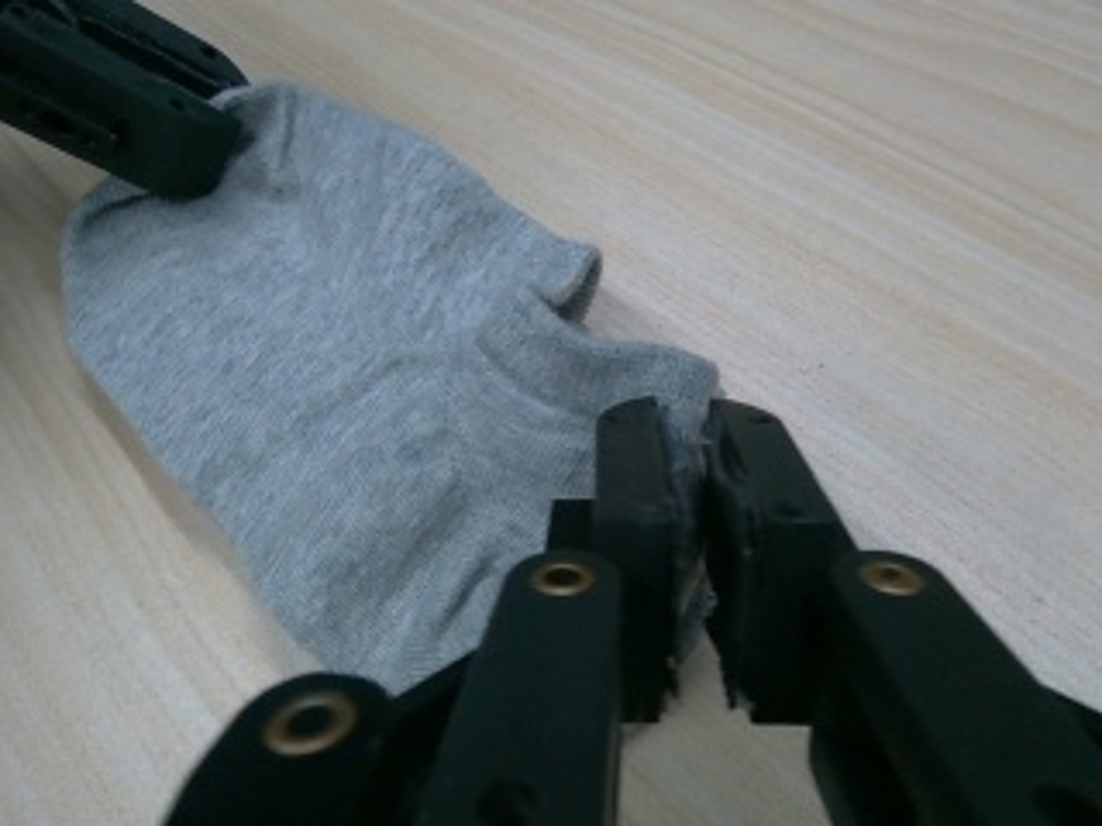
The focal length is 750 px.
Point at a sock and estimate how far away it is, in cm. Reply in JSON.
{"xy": [352, 369], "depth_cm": 13.0}
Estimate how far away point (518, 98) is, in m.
0.195
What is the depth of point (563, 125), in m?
0.188
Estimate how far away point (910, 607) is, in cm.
6.4
